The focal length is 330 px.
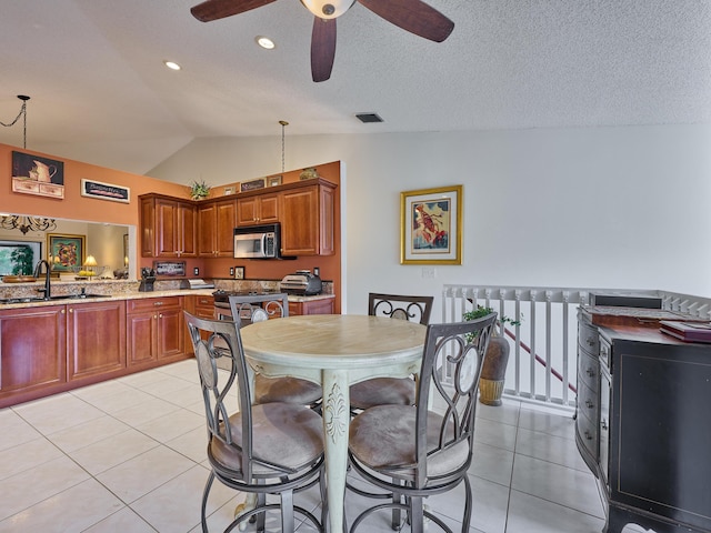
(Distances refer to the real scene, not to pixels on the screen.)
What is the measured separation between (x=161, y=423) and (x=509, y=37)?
3.64m

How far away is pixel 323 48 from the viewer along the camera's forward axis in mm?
1896

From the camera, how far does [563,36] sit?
6.39 feet

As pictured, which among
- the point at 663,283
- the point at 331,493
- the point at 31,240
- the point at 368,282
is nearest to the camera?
the point at 331,493

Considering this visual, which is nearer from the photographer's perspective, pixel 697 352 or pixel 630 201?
pixel 697 352

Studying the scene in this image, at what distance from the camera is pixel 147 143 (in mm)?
5543

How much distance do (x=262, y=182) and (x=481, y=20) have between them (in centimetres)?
352

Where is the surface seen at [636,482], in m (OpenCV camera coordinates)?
(1.18, 0.91, 1.37)

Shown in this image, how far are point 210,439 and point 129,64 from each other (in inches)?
148

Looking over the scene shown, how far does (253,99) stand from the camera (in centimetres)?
353

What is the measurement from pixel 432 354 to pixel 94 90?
183 inches

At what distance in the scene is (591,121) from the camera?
123 inches

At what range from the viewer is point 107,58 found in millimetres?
3131

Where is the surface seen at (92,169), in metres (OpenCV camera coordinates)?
(-3.40, -1.26, 4.23)

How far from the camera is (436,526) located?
155cm

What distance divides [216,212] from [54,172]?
180 cm

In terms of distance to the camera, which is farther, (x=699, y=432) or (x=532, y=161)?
(x=532, y=161)

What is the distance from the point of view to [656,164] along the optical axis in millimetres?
3086

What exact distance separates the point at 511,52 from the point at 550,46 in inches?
8.7

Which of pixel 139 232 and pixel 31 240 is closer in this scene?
pixel 139 232

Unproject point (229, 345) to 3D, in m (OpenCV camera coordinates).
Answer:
(-0.45, 0.28, 1.16)

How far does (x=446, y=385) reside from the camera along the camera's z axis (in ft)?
10.6

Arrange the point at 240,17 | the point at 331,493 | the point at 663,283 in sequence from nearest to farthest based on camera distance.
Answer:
the point at 331,493
the point at 240,17
the point at 663,283
